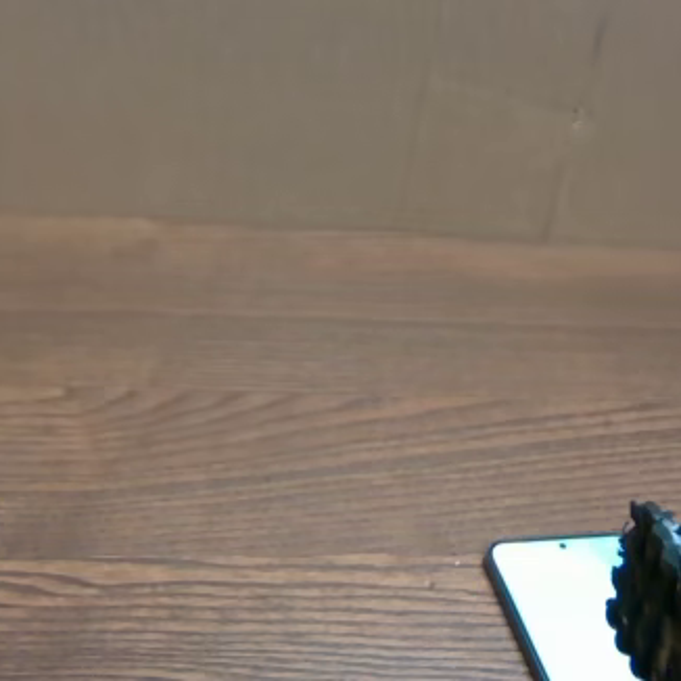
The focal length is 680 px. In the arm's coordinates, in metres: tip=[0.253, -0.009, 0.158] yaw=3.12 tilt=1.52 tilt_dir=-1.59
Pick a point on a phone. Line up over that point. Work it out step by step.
Phone: pixel (548, 573)
Going straight down, the gripper lands: below the picture
Error right in the picture ≈ 0.125 m
Error up in the picture ≈ 0.137 m
Picture right, in the arm's axes = (cos(yaw), sin(yaw)) = (cos(3.12), sin(3.12)) = (-1.000, 0.022)
Picture up, in the arm's axes = (-sin(yaw), cos(yaw)) = (-0.022, -1.000)
Move = error right × picture right + error up × picture up = 0.125 × (-1.000, 0.022) + 0.137 × (-0.022, -1.000) = (-0.128, -0.134) m
New position = tip + move = (0.253, -0.009) + (-0.128, -0.134) = (0.125, -0.143) m
Distance to move = √((-0.128)² + (-0.134)²) = 0.185 m
Lined up already (within 0.02 m)? 0.185 ≥ 0.02, so no
